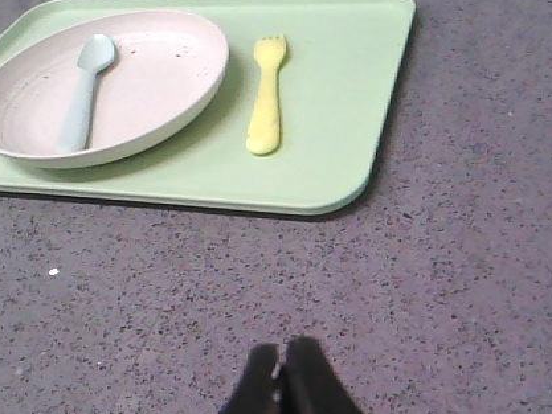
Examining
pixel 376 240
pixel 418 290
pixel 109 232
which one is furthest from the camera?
pixel 109 232

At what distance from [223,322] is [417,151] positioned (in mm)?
167

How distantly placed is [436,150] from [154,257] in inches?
7.31

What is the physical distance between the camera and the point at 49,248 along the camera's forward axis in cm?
40.3

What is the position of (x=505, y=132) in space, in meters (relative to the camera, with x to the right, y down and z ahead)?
(0.143, -0.046, 0.409)

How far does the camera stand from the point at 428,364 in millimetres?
301

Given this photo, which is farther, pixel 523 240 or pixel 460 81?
pixel 460 81

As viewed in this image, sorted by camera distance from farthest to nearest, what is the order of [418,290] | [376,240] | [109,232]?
1. [109,232]
2. [376,240]
3. [418,290]

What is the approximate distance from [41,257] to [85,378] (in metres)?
0.10

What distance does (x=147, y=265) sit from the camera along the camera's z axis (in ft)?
1.24

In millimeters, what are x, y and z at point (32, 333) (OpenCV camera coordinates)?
(-132, 69, 354)

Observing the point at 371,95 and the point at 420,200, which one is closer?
the point at 420,200

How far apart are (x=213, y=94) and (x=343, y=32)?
0.431ft

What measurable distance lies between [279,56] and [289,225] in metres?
0.18

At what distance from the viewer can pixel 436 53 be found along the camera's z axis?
48.6 cm

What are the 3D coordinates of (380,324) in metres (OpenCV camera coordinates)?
(0.052, 0.058, 0.321)

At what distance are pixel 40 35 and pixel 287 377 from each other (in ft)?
1.95

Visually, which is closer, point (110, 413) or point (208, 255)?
point (110, 413)

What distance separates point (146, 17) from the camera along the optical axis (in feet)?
1.86

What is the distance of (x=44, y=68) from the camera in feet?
1.79

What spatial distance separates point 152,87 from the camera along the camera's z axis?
0.51 m

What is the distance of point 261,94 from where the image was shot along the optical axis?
0.47 metres

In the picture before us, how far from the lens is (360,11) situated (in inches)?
21.47
